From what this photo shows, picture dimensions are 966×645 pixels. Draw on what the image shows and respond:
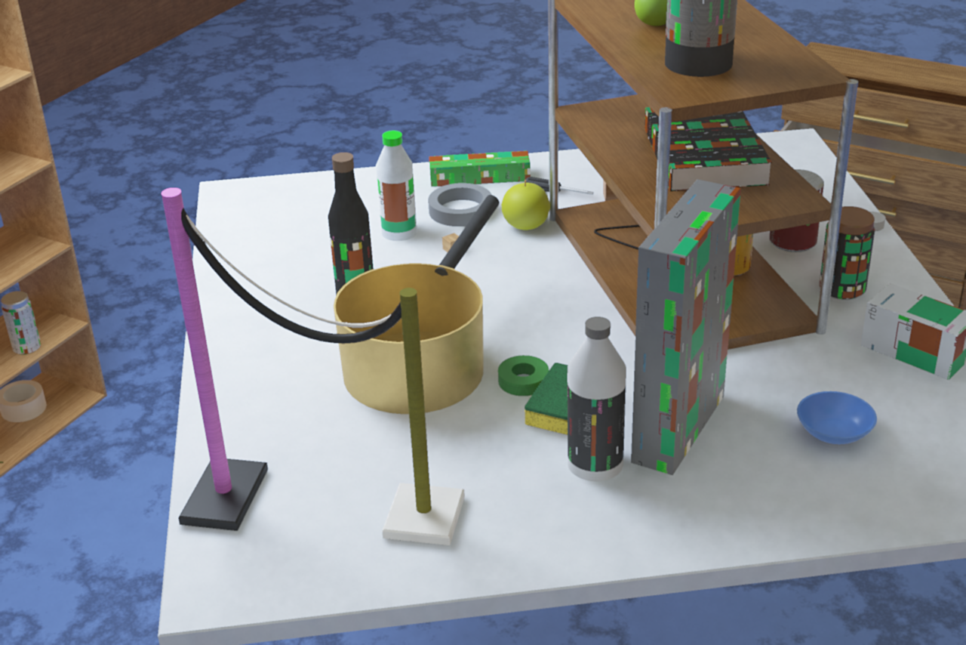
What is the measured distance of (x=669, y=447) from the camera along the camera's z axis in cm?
164.4

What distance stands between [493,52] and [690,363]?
3.675 m

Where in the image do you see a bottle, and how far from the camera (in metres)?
(596, 405), 1.598 metres

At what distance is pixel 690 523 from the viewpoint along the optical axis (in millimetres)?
1591

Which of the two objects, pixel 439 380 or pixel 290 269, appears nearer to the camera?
pixel 439 380

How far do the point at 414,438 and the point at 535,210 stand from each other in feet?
2.300

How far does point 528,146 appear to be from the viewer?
14.579 feet

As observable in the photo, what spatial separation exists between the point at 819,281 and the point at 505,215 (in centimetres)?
50.3

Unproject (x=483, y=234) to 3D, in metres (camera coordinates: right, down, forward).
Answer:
(0.001, -0.142, 2.182)

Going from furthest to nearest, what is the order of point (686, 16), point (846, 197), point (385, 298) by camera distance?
point (846, 197)
point (385, 298)
point (686, 16)

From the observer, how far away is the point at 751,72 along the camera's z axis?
174.4 centimetres

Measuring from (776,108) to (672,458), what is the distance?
126.14 inches

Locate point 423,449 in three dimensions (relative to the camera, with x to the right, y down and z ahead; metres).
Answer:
(-0.068, 0.145, 1.548)

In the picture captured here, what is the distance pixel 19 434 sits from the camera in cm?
321.4

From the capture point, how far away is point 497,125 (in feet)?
15.033

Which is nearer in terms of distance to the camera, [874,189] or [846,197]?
[846,197]

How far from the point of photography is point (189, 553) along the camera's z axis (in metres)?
1.576

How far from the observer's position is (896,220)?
339.2 centimetres
